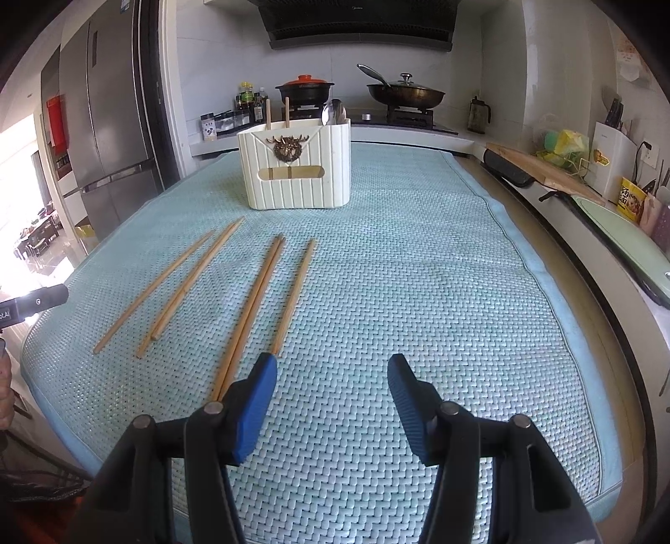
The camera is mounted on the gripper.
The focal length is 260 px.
Estimate the true distance between pixel column 199, row 388 and pixel column 490, row 237.
A) 25 cm
B) 58 cm
C) 38 cm
Answer: C) 38 cm
What distance is pixel column 199, row 388 from the camera at?
A) 28 cm
B) 16 cm
Answer: B) 16 cm
Based on this photo, what's the distance between pixel column 441, row 226 and pixel column 544, row 375?
A) 40 cm
B) 24 cm
C) 67 cm
D) 111 cm
Answer: B) 24 cm
